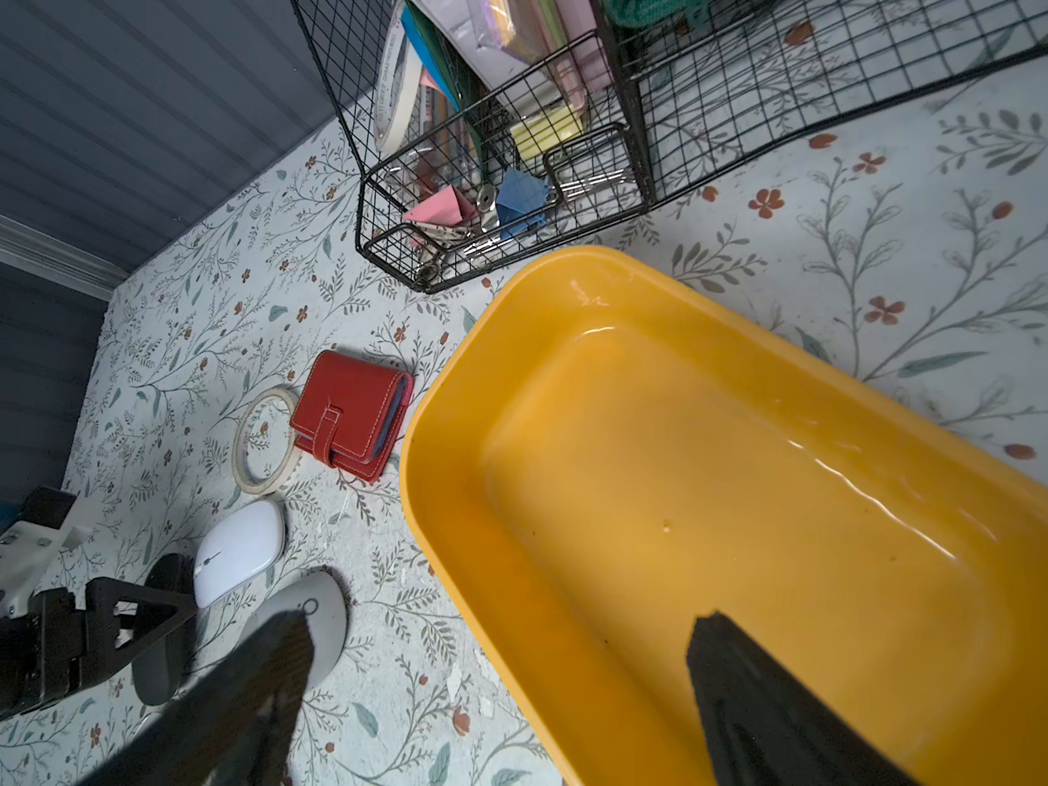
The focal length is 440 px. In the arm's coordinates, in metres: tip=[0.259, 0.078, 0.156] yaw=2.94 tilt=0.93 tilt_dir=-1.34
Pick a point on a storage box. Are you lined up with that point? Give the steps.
Storage box: pixel (710, 475)
Where the gripper would land if lowered vertically: (654, 593)
Error right in the picture ≈ 0.032 m
Error up in the picture ≈ 0.052 m
Picture right, in the arm's axes = (cos(yaw), sin(yaw)) = (cos(2.94), sin(2.94)) = (-0.980, 0.200)
Picture up, in the arm's axes = (-sin(yaw), cos(yaw)) = (-0.200, -0.980)
Move = error right * picture right + error up * picture up = 0.032 * (-0.980, 0.200) + 0.052 * (-0.200, -0.980) = (-0.042, -0.045) m
Goal = tip + move = (0.259, 0.078) + (-0.042, -0.045) = (0.217, 0.033) m
Length of the move = sqrt((-0.042)^2 + (-0.045)^2) = 0.062 m
Lined up (within 0.02 m)? 0.062 >= 0.02, so no
